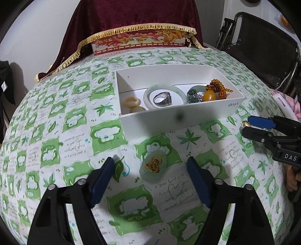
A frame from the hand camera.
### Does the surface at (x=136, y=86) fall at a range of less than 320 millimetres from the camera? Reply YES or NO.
YES

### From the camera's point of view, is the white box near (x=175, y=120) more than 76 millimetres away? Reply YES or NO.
YES

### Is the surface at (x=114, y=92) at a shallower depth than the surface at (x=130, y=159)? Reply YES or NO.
NO

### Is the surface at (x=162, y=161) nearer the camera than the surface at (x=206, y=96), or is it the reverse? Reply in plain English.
Looks like the surface at (x=162, y=161).

